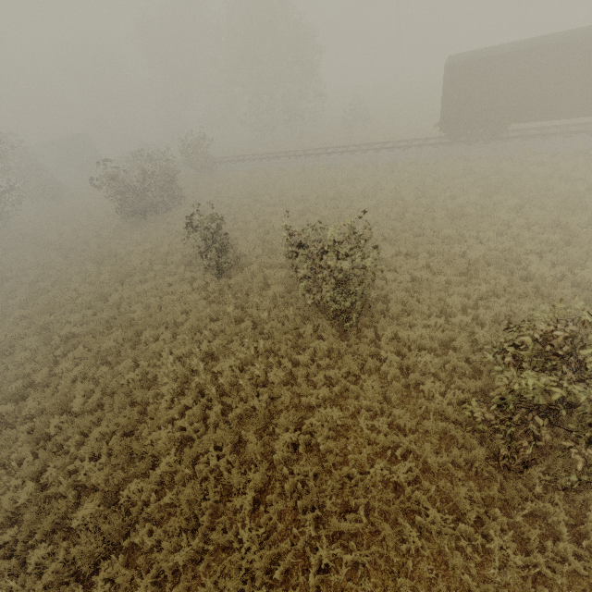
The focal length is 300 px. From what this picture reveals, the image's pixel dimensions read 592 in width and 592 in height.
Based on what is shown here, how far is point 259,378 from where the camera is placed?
9.30m

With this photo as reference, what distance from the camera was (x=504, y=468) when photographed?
20.6 feet

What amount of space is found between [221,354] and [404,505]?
6819mm

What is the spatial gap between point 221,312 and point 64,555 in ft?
25.3

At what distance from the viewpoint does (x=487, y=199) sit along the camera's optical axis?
14305 mm

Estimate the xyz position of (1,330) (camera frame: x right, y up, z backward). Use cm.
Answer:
(-1467, -173, -1474)

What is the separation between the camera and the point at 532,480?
6016 millimetres

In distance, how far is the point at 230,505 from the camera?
6496mm

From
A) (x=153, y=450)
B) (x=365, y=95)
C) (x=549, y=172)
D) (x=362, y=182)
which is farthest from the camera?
(x=365, y=95)

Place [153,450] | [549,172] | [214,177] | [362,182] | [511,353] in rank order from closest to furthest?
1. [511,353]
2. [153,450]
3. [549,172]
4. [362,182]
5. [214,177]

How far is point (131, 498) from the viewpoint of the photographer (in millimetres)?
7309

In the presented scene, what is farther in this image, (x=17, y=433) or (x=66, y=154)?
(x=66, y=154)

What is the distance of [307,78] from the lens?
3186 cm

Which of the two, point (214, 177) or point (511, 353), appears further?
point (214, 177)

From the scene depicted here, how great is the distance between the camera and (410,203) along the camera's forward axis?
1584cm

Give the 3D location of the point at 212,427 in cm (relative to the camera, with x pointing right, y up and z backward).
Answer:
(-230, -363, -814)

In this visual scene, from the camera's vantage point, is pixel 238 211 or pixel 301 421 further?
pixel 238 211

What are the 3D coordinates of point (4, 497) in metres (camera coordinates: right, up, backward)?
(-7.74, -5.34, -7.85)

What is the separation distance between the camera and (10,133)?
3253cm

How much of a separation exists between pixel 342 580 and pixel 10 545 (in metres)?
7.94

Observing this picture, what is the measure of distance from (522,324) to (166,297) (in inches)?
516
